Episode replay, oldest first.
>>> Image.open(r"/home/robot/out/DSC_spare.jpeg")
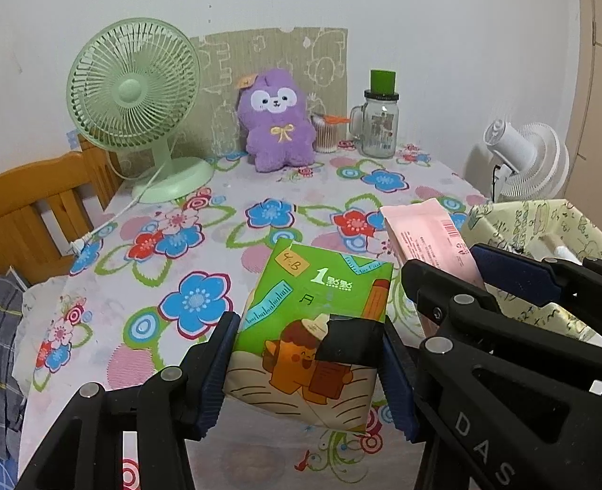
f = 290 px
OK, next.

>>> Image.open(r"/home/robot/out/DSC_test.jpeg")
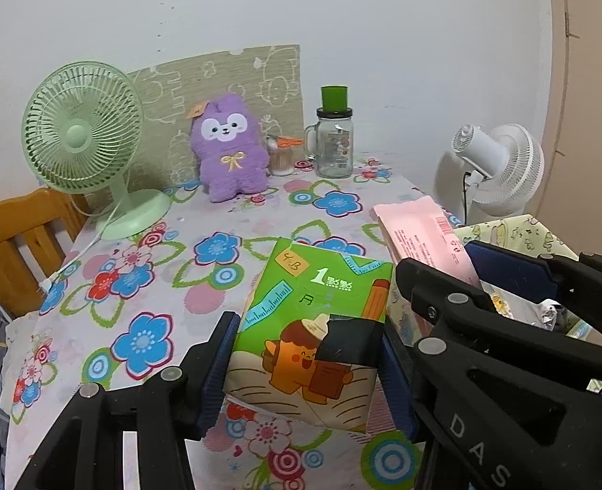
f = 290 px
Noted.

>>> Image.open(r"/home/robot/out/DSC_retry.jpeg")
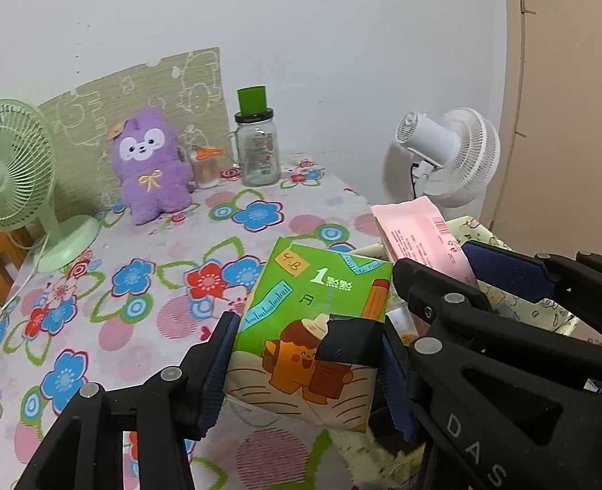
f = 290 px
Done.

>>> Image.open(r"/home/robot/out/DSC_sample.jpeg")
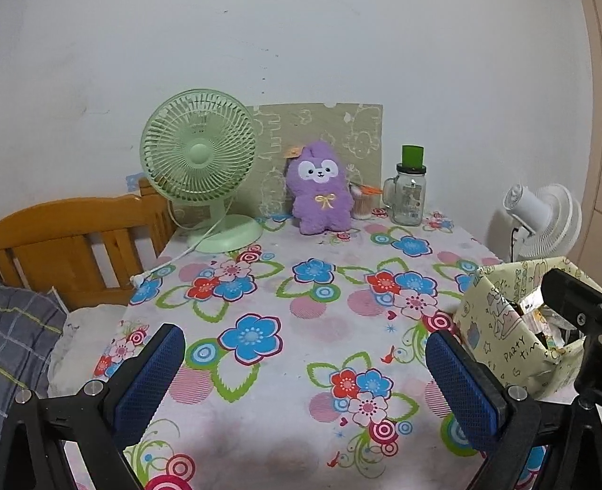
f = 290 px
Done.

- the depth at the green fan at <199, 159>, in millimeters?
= 453
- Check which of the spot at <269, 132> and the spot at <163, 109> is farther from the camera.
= spot at <269, 132>
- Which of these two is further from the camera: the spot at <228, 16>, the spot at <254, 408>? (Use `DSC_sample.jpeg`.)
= spot at <228, 16>
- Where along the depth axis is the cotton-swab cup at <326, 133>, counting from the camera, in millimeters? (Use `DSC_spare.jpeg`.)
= 584
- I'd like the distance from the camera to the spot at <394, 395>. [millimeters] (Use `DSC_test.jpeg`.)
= 74
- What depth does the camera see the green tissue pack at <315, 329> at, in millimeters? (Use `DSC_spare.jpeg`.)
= 100
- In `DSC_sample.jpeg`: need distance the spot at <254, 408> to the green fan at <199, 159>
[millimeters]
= 384
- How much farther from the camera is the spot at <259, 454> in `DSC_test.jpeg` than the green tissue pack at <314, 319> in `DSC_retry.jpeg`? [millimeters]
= 89
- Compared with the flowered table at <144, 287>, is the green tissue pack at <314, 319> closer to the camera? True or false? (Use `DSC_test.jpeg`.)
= true
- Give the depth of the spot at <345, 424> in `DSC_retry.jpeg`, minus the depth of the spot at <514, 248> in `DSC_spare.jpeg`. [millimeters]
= -194
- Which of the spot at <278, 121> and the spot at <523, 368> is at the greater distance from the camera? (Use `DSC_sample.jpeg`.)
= spot at <278, 121>
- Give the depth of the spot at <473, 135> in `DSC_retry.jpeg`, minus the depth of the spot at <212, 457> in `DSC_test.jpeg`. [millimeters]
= 410
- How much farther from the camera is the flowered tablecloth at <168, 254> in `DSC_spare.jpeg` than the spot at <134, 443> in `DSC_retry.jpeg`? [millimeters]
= 176
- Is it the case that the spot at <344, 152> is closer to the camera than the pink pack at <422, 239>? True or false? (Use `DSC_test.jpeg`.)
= false
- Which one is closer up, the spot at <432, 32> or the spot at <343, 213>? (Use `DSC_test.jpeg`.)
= spot at <343, 213>
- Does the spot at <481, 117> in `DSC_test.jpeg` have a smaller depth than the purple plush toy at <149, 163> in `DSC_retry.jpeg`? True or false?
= false
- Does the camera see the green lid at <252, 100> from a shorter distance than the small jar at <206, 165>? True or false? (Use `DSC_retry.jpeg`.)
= true
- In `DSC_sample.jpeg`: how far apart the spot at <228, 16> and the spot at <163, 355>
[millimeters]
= 738
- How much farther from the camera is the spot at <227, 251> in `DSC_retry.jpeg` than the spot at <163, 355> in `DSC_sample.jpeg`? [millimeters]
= 306
